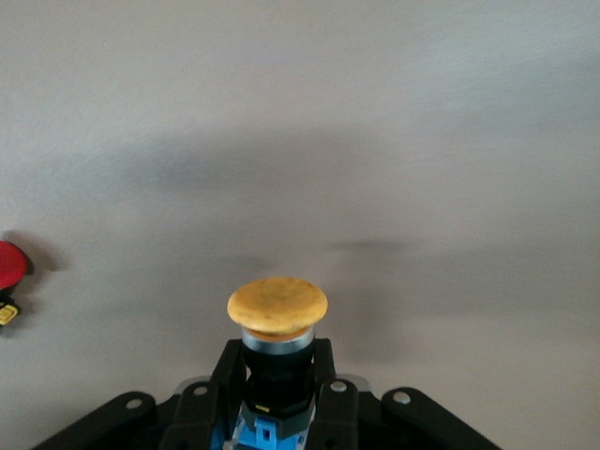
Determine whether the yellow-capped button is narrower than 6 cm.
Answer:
yes
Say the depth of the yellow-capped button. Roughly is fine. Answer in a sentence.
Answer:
The yellow-capped button sits 13 cm from the camera.
